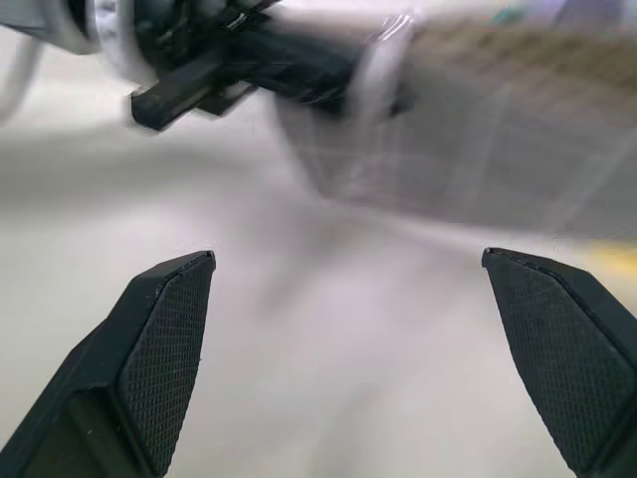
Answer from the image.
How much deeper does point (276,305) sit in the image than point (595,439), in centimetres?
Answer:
15 centimeters.
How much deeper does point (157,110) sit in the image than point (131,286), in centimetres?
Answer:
6 centimeters.
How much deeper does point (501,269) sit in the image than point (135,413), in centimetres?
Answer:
3 centimeters.
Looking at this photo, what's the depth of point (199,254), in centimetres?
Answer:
Approximately 10 centimeters.
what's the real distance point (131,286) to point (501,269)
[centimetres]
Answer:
I'd say 8 centimeters.
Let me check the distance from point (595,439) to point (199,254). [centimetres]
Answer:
Straight line: 9 centimeters.
